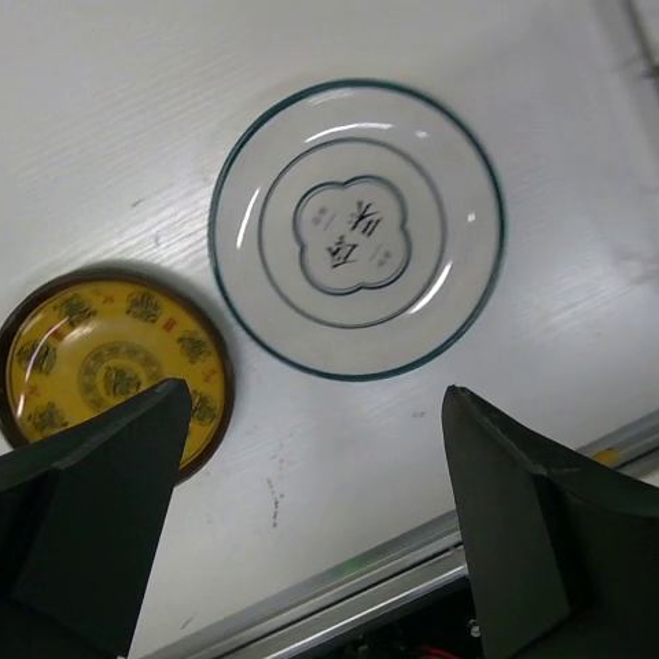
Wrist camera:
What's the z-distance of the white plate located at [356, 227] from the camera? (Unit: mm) 337 millimetres
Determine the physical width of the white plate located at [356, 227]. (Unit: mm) 179 millimetres
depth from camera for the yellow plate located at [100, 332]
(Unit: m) 0.341 metres
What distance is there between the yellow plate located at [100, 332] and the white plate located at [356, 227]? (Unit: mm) 175 millimetres
